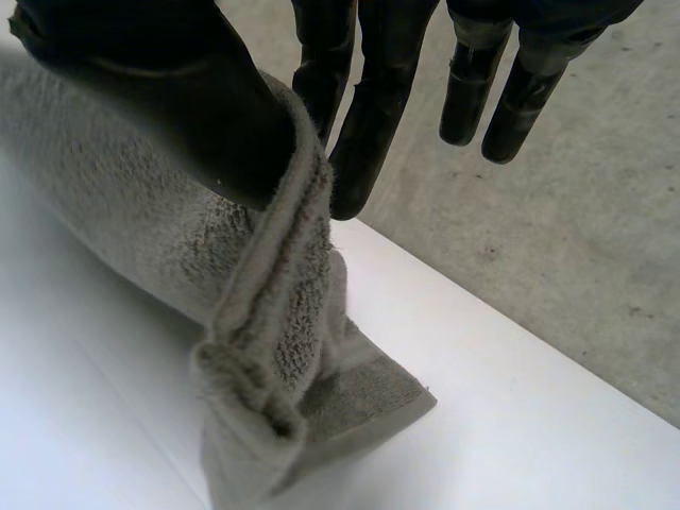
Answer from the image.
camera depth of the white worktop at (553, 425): 19in
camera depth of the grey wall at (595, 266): 23in
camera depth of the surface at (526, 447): 17in
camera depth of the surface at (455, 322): 23in
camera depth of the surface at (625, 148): 21in
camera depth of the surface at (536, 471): 17in
